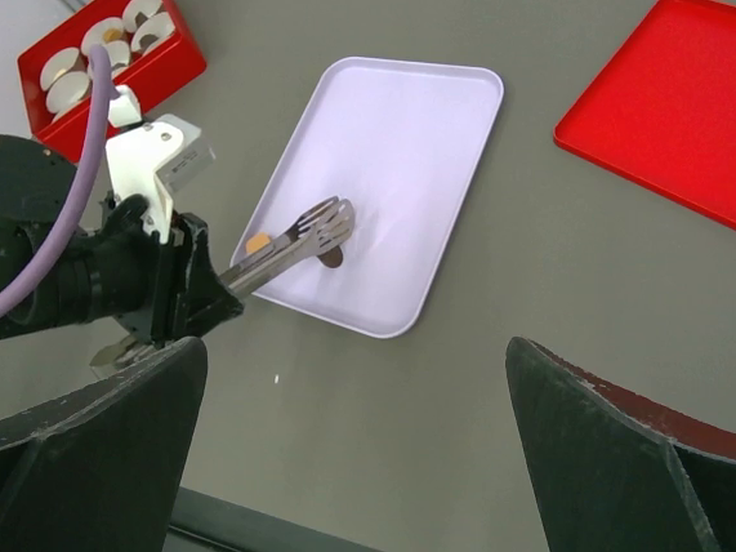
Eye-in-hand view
Between point column 638, row 417 and point column 130, row 205, the lens is nearest to point column 638, row 417.
Point column 126, row 503 lies at a distance from point column 130, row 205 of about 10 inches.
By my estimate, point column 444, row 159 is 20 inches from the camera.
Along the camera's viewing axis, point column 490, row 274 is 18 inches out.
Along the camera's viewing axis, point column 126, row 503 is 4 inches out.
The distance between the camera and point column 560, row 410 comes out to 4 inches.
